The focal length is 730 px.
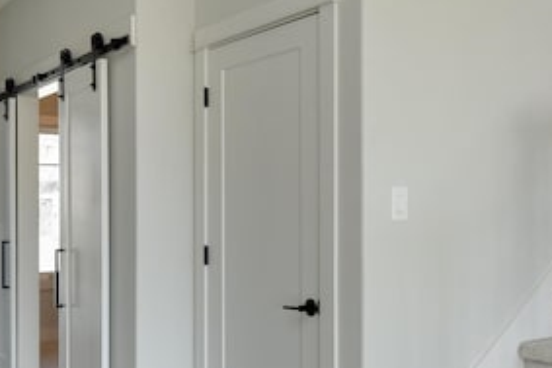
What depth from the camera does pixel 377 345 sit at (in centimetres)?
275

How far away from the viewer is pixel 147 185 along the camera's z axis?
3511mm

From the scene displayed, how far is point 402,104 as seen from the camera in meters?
2.84

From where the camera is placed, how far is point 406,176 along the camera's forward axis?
9.36ft

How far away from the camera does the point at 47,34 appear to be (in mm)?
4578

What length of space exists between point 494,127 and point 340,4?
34.8 inches

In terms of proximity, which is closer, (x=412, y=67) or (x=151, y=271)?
(x=412, y=67)

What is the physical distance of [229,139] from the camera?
3421mm

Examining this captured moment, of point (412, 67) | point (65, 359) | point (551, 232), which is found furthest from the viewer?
point (65, 359)

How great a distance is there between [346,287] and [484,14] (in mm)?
1322

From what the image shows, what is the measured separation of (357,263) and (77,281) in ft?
6.24

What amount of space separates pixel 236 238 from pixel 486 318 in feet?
3.71

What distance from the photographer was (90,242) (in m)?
3.85

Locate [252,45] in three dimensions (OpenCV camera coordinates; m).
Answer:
(-0.11, -0.62, 3.28)

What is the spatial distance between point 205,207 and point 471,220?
48.6 inches

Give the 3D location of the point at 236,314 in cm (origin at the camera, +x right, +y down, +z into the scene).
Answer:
(-18, 60, 336)

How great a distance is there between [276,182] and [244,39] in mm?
682

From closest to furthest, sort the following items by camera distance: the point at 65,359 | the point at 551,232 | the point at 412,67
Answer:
the point at 412,67 → the point at 551,232 → the point at 65,359

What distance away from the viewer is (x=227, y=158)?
3.43 meters

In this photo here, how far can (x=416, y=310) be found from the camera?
9.46ft

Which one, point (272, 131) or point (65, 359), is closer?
point (272, 131)

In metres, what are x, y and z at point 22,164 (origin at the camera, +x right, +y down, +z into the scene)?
(-1.79, -0.14, 5.06)
